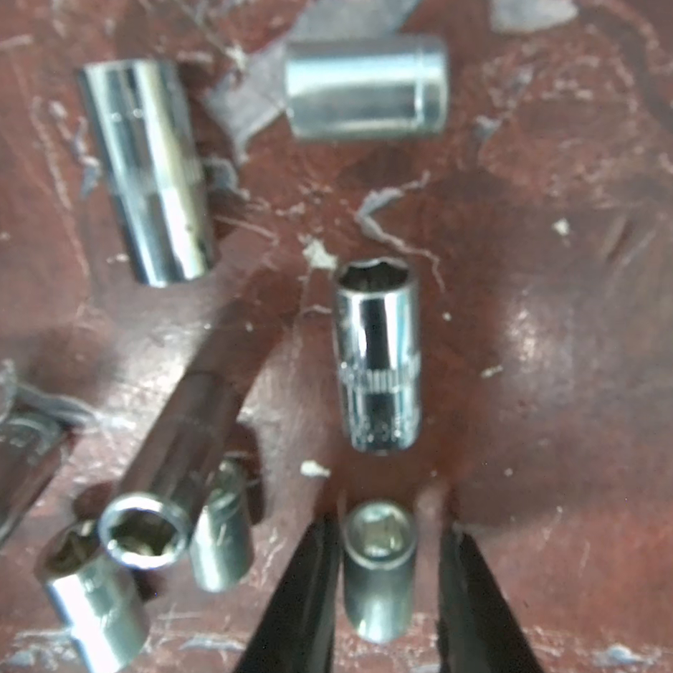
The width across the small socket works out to 0.5 inches.
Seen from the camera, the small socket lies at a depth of 3.4 inches.
